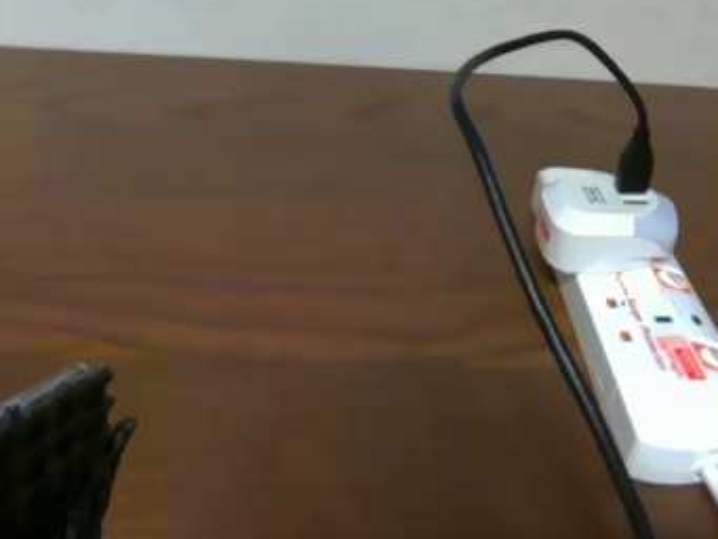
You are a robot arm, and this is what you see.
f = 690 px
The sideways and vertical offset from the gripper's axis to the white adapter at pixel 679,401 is 4.0 in right and 5.1 in down.
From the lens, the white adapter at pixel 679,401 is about 11.0 in away.
